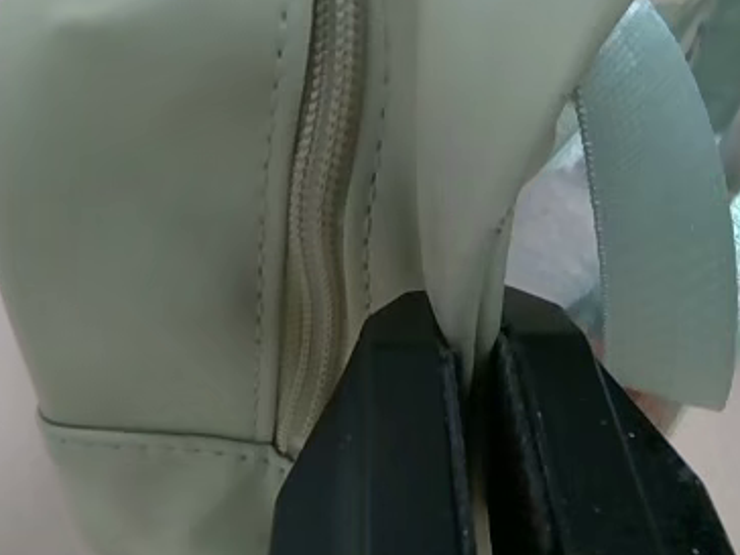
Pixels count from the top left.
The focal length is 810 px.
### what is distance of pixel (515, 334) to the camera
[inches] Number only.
3.1

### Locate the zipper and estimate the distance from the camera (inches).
(326, 137), 3.9 inches

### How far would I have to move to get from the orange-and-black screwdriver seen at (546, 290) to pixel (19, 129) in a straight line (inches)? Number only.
not in the image

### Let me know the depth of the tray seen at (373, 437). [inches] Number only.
not in view

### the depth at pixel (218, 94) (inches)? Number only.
4.0

